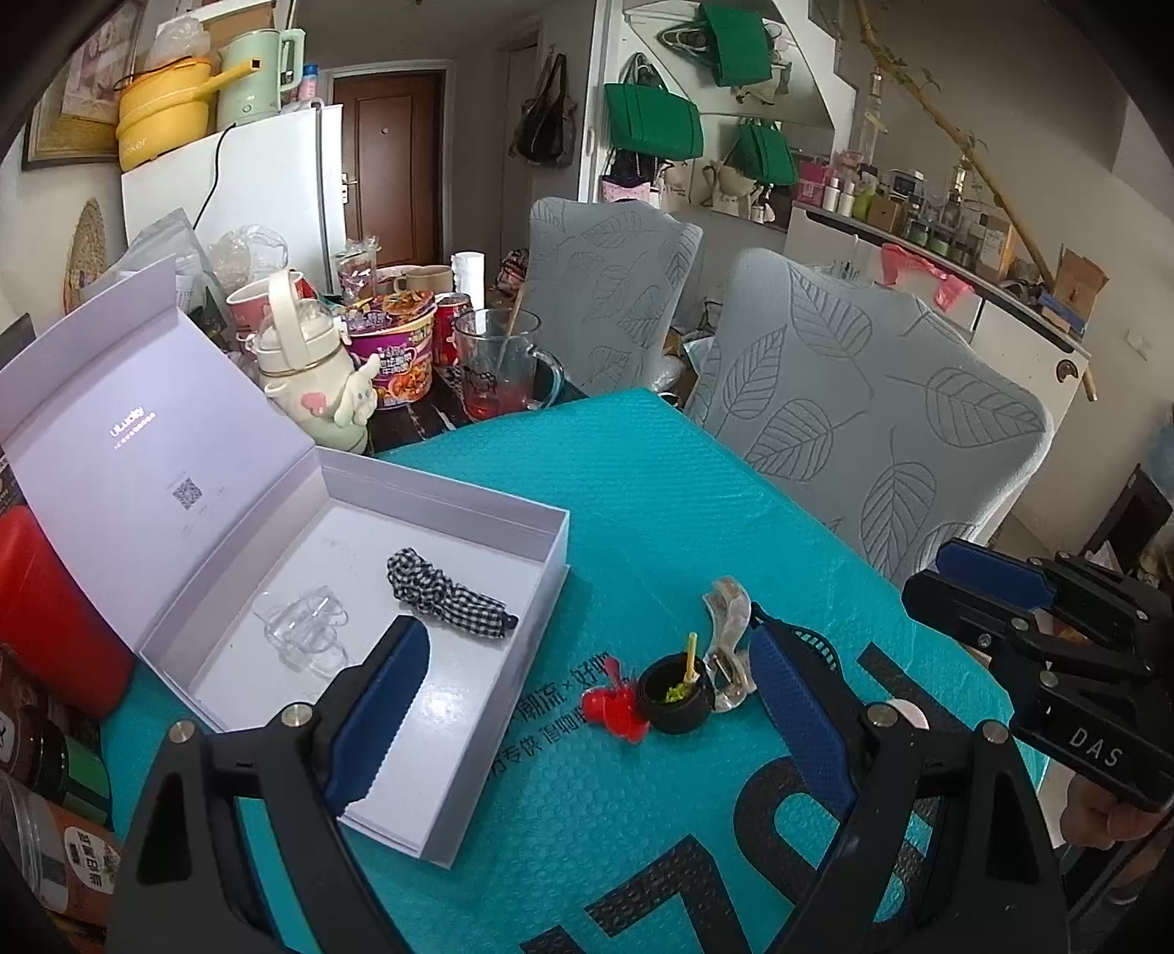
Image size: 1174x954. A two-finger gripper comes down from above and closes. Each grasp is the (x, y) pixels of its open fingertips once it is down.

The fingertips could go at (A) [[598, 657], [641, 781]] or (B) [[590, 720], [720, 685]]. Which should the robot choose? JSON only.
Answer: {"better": "A", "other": "blocked"}

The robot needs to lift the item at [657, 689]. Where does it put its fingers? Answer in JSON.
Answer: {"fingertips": [[588, 732], [682, 641]]}

